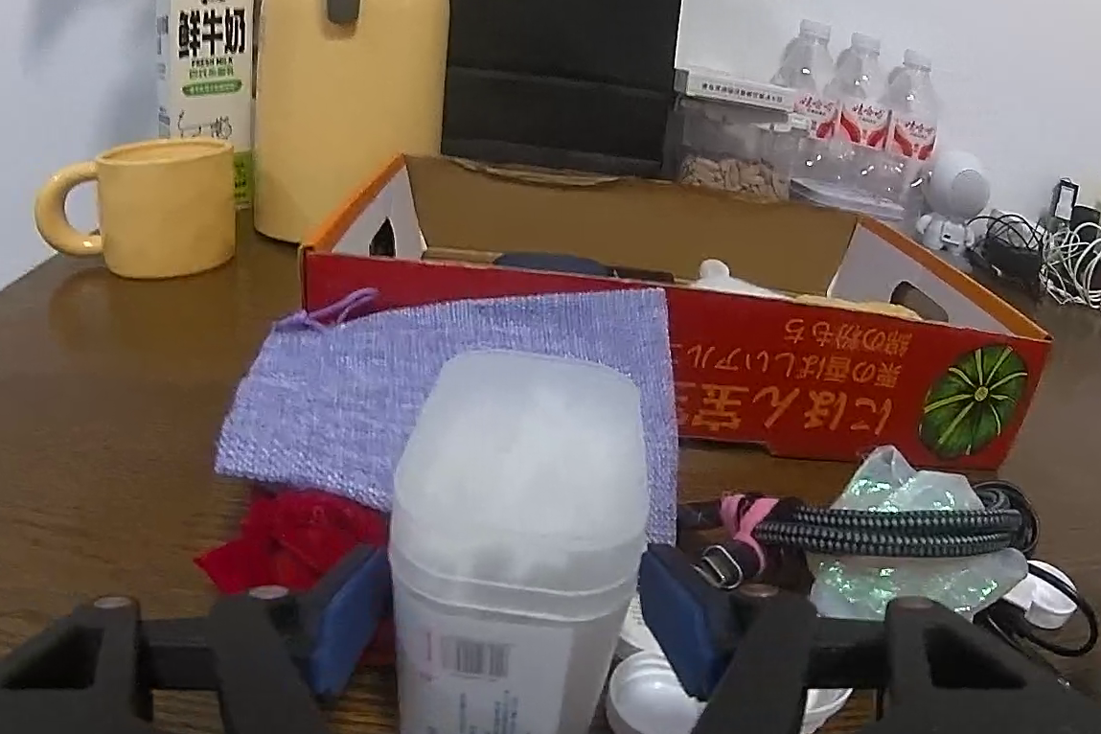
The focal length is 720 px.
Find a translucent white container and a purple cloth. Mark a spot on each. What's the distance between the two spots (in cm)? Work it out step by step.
Translucent white container: pixel (519, 476), depth ≈ 11.2 cm
Purple cloth: pixel (328, 402), depth ≈ 20.2 cm
Offset across the image ≈ 5.5 cm
Depth offset = 20.2 - 11.2 = 9.0 cm
Distance = √(offset across the image² + depth offset²) = √(5.5² + 9.0²) = 10.5 cm
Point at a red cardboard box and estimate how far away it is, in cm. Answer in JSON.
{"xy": [829, 372], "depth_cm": 26.4}
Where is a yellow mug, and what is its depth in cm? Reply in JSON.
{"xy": [163, 194], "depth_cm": 38.8}
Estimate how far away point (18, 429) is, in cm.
24.8
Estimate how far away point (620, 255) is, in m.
0.474
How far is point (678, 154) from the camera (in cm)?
60.0
